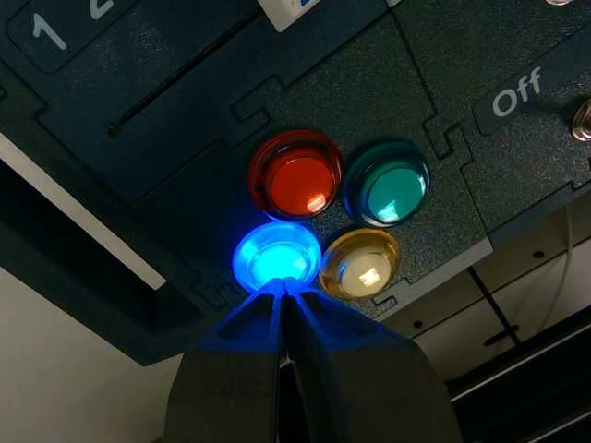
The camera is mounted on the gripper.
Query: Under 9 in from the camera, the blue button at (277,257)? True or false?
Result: True.
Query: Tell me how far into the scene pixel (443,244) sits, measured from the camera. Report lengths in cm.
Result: 16.7
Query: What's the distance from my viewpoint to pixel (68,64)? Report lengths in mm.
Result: 102
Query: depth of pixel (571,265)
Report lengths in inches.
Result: 17.3
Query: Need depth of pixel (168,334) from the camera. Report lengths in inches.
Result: 6.1
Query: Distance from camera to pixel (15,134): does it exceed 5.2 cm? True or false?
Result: True.
